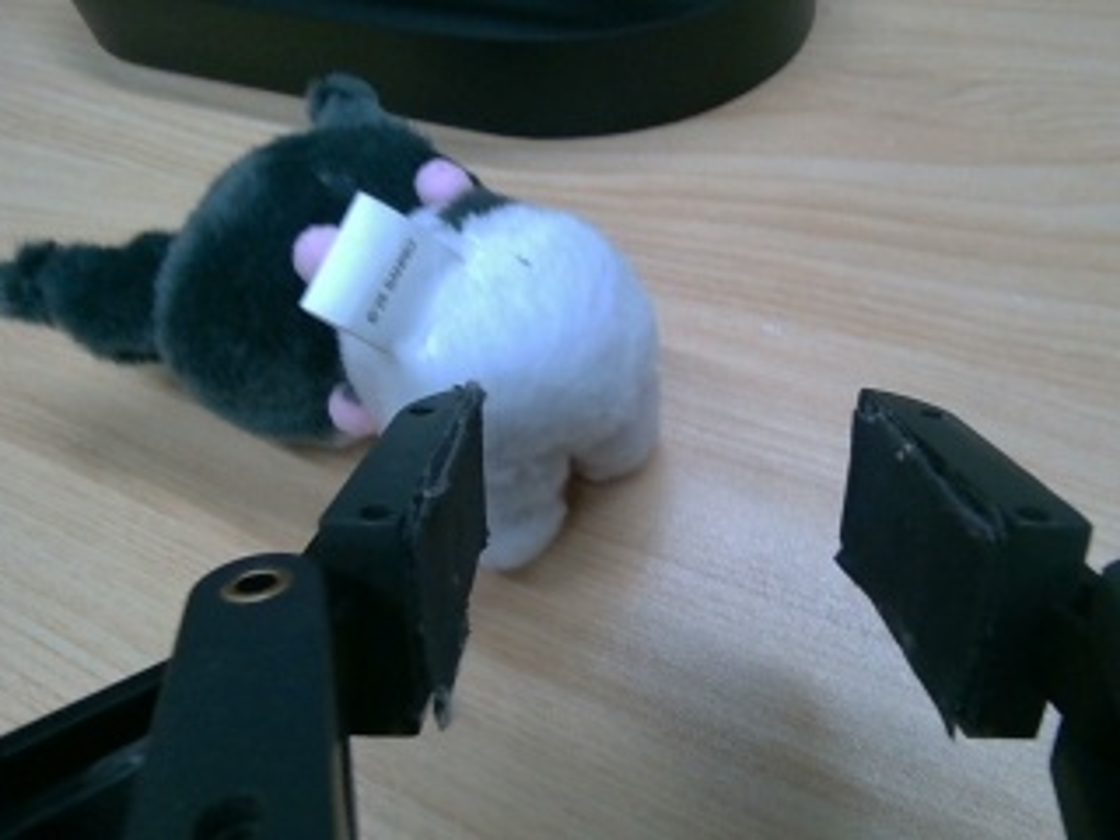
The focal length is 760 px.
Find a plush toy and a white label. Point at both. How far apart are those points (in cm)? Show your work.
Plush toy: pixel (530, 323), depth: about 11.0 cm
White label: pixel (372, 288), depth: about 10.5 cm
Difference across the image: about 2.2 cm
Depth difference = 11.0 - 10.5 = 0.5 cm
Total distance = sqrt(difference across the image^2 + depth difference^2) = sqrt(2.2^2 + 0.5^2) = 2.3 cm
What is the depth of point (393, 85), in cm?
22.7
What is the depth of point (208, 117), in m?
0.247
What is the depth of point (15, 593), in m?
0.147
